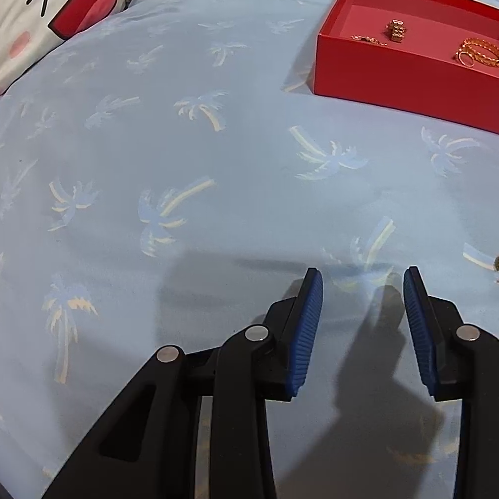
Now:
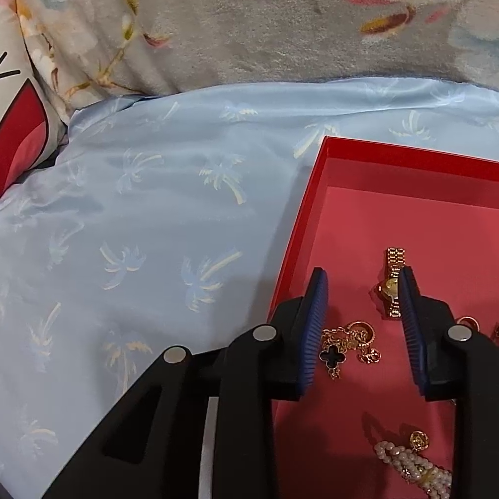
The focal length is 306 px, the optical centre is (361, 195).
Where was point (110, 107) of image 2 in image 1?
out of view
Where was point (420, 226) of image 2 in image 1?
[408, 21]
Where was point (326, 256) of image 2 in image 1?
[356, 20]
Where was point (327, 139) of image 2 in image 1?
out of view
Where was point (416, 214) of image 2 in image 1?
[406, 17]
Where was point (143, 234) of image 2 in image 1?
[235, 14]
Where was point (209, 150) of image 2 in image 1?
out of view
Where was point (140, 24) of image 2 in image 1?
out of view
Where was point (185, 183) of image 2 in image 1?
out of view
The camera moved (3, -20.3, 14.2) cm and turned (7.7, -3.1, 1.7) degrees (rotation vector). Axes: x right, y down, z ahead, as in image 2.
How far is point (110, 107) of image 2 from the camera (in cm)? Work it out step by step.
Same point in image 1: out of view, so can't triangulate
Depth ≈ 28.7 cm
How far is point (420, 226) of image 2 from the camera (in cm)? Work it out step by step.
Same point in image 1: (408, 21)
Lens distortion: too large to triangulate
Depth ≈ 23.0 cm
